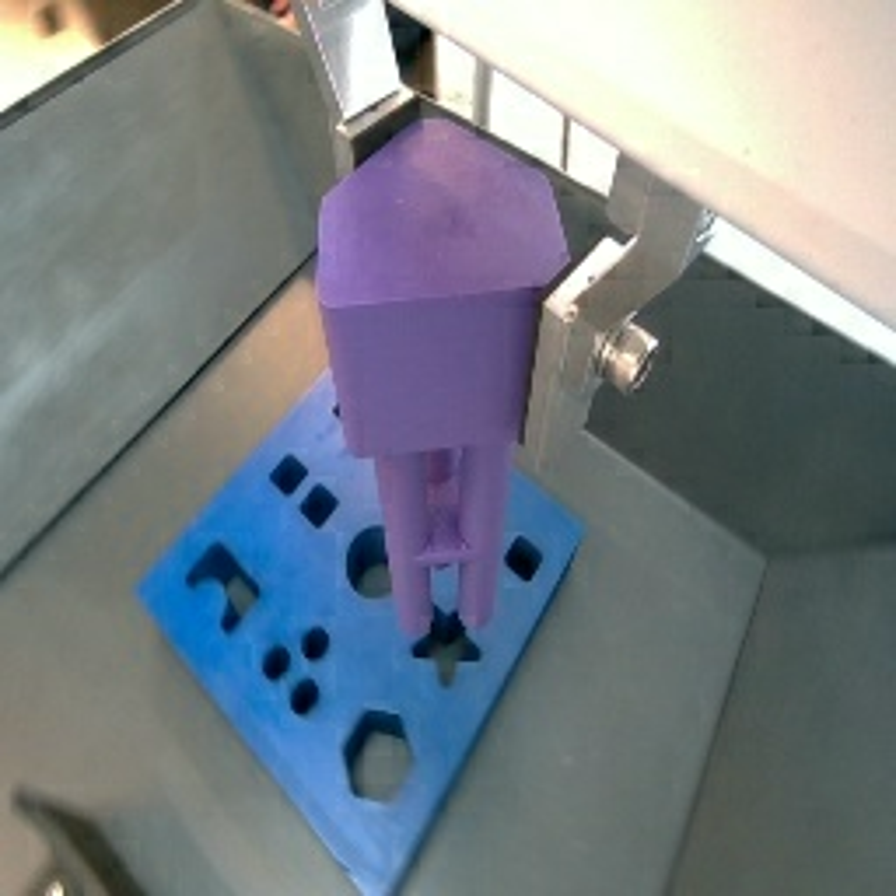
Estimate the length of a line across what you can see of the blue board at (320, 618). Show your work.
True size ≈ 23.7 cm
Edges: (177, 541), (488, 709)
Size in pixels = sqrt((488 - 177)^2 + (709 - 541)^2) = 353 px
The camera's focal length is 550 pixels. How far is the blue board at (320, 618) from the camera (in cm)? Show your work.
Distance = focal length * true size / size in pixels = 550 * 23.7 / 353 = 36.9 cm
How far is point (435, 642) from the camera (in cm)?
40.0
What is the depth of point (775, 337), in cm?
37.2
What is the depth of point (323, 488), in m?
0.416
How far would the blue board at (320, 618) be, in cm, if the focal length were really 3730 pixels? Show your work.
Distance = focal length * true size / size in pixels = 3730 * 23.7 / 353 = 250.4 cm
